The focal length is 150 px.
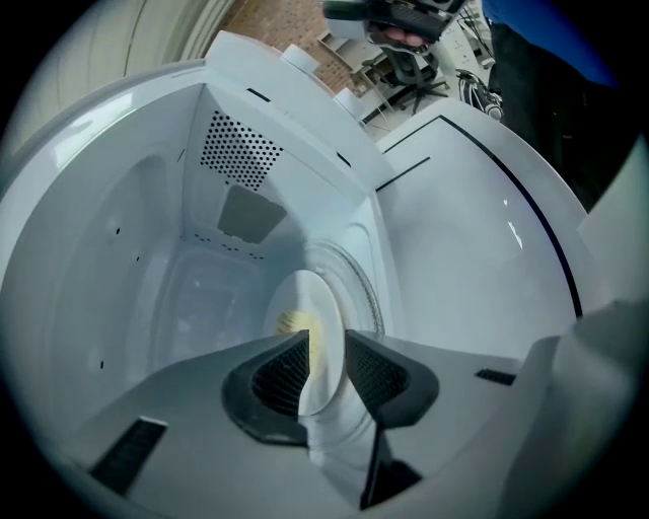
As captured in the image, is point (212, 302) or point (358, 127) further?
point (212, 302)

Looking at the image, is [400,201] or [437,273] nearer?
[437,273]

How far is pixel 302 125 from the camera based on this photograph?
0.359ft

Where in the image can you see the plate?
(322, 305)

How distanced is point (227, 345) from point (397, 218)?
32.6 centimetres

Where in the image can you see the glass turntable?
(357, 273)

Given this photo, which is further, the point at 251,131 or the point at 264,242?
the point at 264,242

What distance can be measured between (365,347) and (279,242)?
19.9 cm

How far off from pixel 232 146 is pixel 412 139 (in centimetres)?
24.7

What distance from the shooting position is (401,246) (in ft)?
0.51

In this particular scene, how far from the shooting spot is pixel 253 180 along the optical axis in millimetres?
137

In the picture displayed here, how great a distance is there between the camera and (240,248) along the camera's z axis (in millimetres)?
258

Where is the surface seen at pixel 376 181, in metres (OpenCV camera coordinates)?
(0.065, -0.097, 0.178)

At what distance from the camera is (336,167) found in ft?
0.42

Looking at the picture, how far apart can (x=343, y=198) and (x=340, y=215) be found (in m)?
0.02

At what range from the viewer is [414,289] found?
5.12 inches

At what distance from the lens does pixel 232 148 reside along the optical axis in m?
0.10

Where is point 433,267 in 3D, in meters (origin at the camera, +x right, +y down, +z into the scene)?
(0.099, 0.009, 0.123)

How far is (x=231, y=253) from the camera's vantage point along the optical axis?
26.9 centimetres
